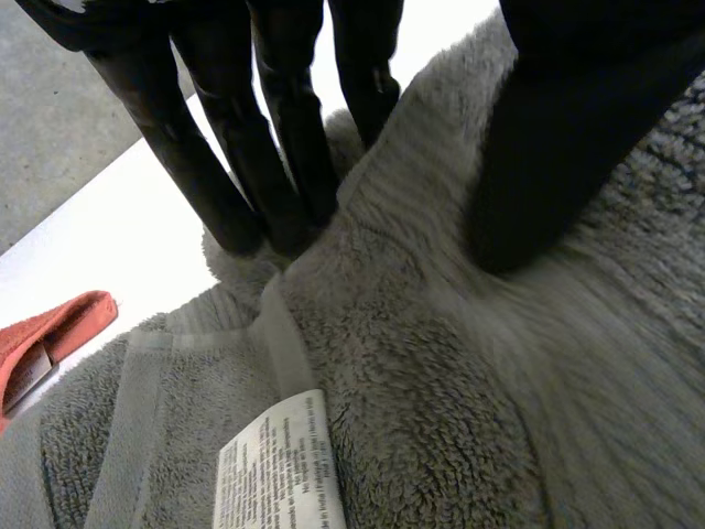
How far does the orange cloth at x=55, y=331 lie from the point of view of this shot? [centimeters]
25.7 cm.

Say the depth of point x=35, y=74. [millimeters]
446 mm.

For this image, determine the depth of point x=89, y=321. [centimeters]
25.7 cm.

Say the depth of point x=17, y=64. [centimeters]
43.4 cm.

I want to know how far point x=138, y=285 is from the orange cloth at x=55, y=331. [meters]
0.052 m.

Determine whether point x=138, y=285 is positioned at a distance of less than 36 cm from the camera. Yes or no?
Yes.

